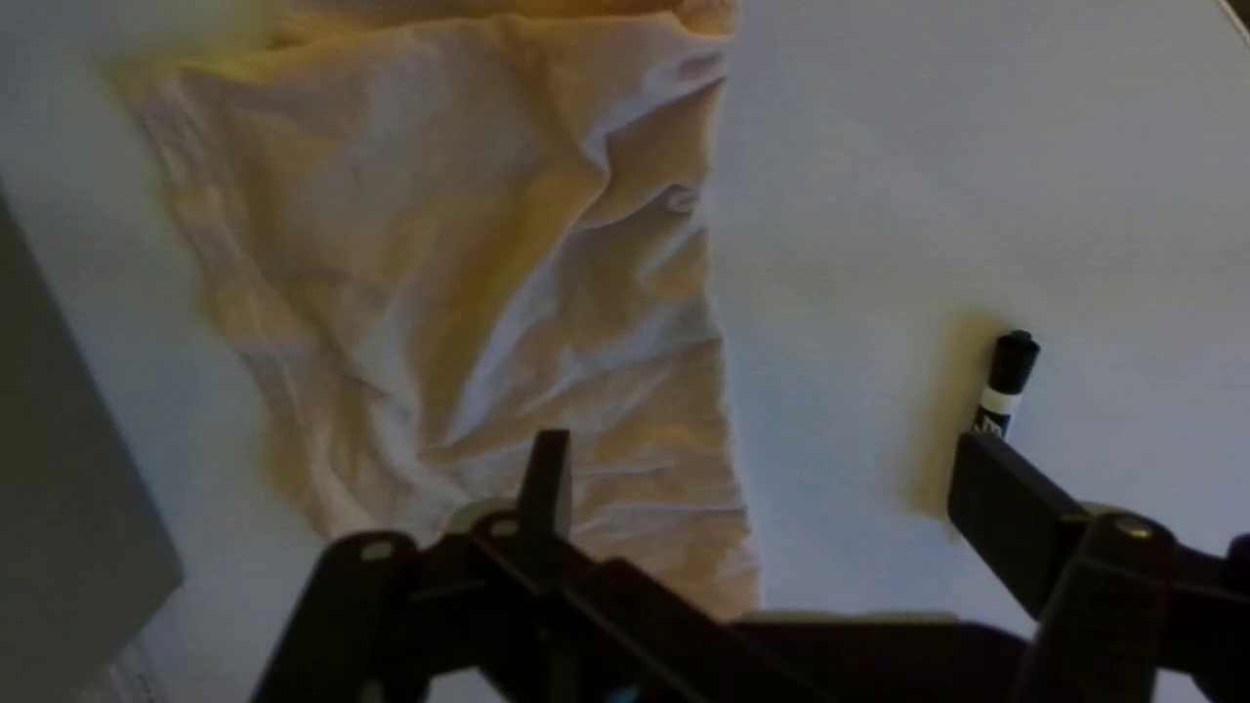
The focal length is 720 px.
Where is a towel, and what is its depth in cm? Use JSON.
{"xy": [436, 164], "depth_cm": 32.3}
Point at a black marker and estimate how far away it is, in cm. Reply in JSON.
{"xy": [1018, 350], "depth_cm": 32.3}
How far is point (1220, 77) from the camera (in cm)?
27.2
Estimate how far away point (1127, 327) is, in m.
0.326
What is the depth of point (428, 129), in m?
0.313
